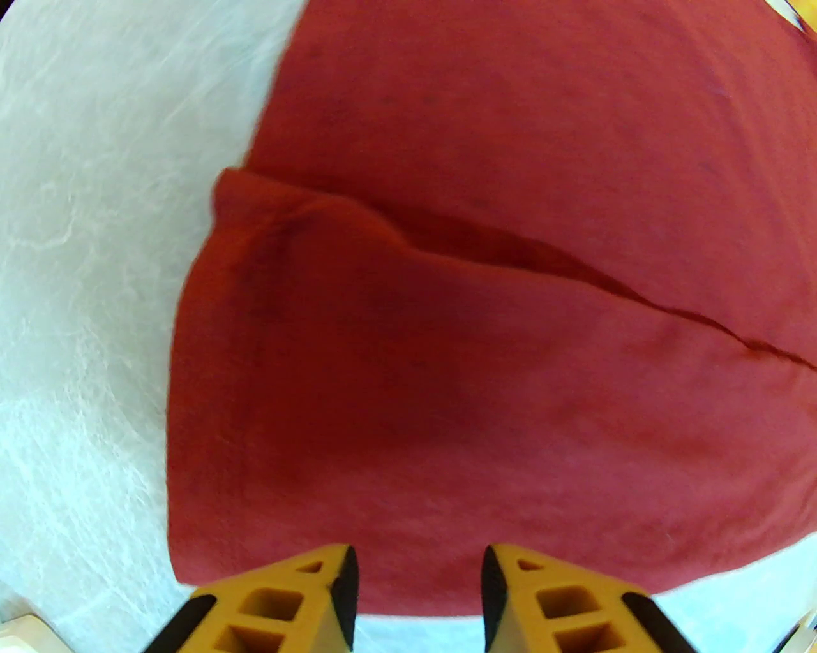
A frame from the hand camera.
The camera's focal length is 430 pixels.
Q: Left or right: which way must the jaws travel to line up with the shirt at column 486, row 358?
A: Right.
Q: How should the TCP move vertically in its camera image, up or down, to point straight at the shirt at column 486, row 358?
A: Up.
